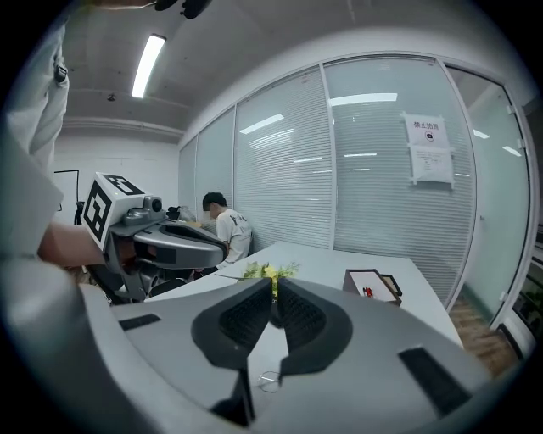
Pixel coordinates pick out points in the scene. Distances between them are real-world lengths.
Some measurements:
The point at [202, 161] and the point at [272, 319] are 2.3 meters apart.
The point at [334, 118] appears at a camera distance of 0.8 meters.
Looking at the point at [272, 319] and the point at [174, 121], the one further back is the point at [174, 121].
